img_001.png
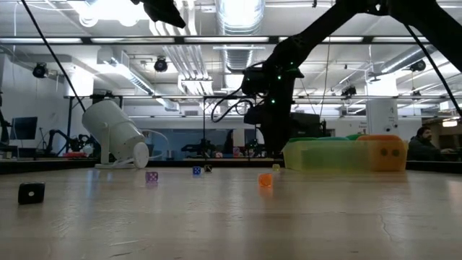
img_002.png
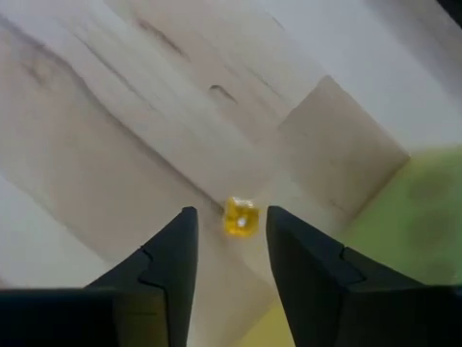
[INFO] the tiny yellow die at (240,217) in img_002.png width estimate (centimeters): 1.6
